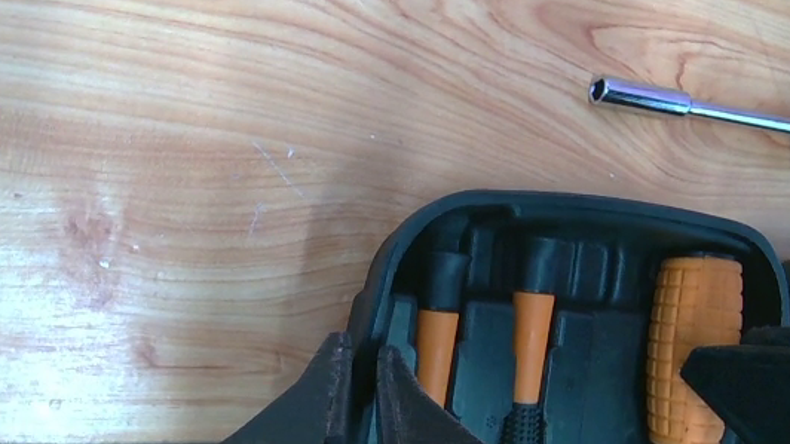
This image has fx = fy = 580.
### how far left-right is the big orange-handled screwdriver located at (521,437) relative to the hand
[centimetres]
right: 4.5

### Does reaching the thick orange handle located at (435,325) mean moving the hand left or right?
right

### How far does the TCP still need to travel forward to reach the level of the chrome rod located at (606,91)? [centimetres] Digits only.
9.0

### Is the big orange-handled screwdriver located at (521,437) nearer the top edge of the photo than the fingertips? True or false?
False.

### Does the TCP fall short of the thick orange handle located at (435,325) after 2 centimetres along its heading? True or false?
False.

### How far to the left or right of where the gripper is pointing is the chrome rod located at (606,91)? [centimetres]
right: 7.7

